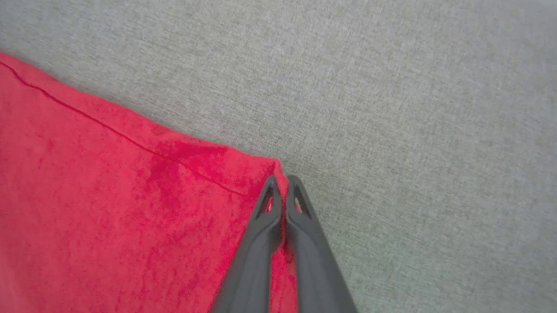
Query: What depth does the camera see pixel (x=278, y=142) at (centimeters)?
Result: Maybe 13.5cm.
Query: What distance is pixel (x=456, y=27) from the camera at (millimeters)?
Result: About 148mm from the camera.
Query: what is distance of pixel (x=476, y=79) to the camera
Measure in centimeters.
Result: Its depth is about 14.1cm.
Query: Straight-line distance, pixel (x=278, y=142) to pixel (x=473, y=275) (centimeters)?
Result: ~13.0cm
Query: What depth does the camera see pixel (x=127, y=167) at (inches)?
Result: 4.9in from the camera.
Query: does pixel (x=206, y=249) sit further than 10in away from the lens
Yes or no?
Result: No.
